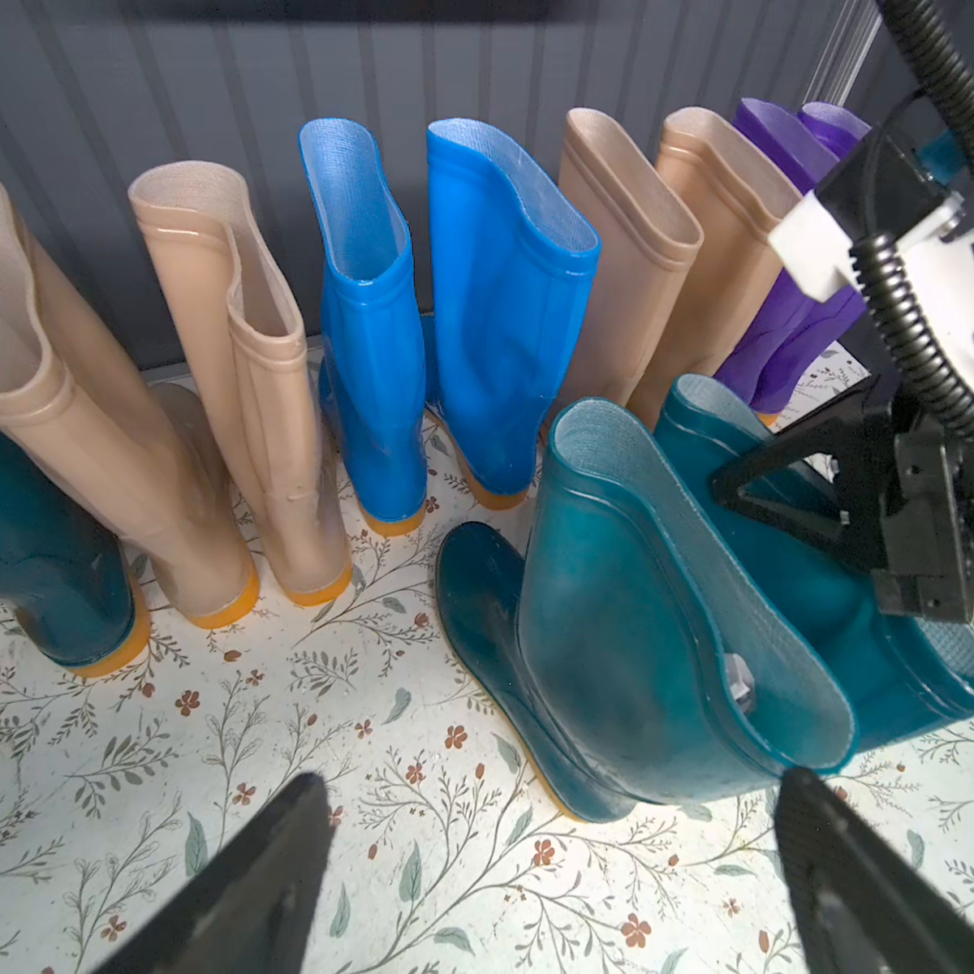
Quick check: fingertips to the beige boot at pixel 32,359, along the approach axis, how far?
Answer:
16.3 cm from the fingertips.
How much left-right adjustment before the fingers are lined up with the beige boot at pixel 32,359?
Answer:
Estimate: 21.6 cm left.
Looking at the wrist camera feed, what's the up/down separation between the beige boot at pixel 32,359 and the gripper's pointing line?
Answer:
That's 2.9 cm up, gripper frame.
